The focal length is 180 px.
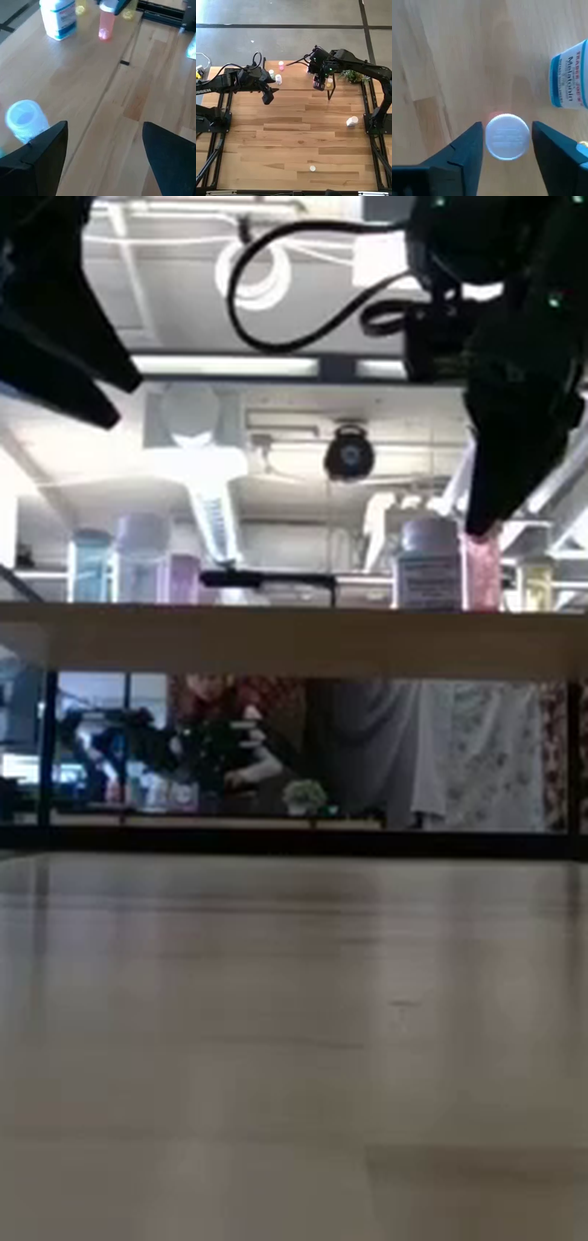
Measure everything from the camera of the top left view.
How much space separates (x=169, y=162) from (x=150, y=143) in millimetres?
19

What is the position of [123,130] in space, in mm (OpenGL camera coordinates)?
(54, -70, -374)

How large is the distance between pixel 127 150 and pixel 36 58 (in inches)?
9.50

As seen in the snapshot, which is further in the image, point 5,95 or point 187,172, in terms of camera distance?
point 5,95

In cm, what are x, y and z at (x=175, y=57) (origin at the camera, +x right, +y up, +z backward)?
(21.5, 11.5, -49.9)

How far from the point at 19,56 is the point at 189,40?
491 mm

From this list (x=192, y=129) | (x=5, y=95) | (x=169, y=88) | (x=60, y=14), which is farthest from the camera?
(x=169, y=88)

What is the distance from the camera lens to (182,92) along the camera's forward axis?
17.04 inches

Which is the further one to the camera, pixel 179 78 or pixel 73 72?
pixel 179 78

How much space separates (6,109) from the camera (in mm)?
225

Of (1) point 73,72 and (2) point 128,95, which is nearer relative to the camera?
(1) point 73,72

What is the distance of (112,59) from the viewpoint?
0.282 m

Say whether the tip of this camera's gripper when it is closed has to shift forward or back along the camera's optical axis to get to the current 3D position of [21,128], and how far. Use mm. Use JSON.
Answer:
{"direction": "forward", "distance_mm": 41}

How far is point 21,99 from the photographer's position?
234 mm

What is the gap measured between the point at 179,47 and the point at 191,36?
0.071m

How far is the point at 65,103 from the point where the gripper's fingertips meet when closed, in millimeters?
134

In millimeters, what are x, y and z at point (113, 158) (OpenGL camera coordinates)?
(30, -117, -344)

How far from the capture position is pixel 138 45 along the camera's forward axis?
520 millimetres

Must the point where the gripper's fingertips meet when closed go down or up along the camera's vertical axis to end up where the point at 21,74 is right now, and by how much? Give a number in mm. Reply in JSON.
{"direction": "up", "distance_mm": 54}

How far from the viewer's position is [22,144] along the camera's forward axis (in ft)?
0.661

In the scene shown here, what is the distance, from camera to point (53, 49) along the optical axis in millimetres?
287

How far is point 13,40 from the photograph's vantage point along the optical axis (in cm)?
29.6

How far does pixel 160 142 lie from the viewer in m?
0.085

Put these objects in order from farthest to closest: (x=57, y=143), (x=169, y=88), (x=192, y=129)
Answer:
1. (x=169, y=88)
2. (x=192, y=129)
3. (x=57, y=143)

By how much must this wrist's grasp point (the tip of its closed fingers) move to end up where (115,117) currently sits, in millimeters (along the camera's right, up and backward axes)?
(31, -24, -281)

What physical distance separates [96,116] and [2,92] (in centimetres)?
20.4

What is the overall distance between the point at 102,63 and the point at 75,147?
0.445 ft
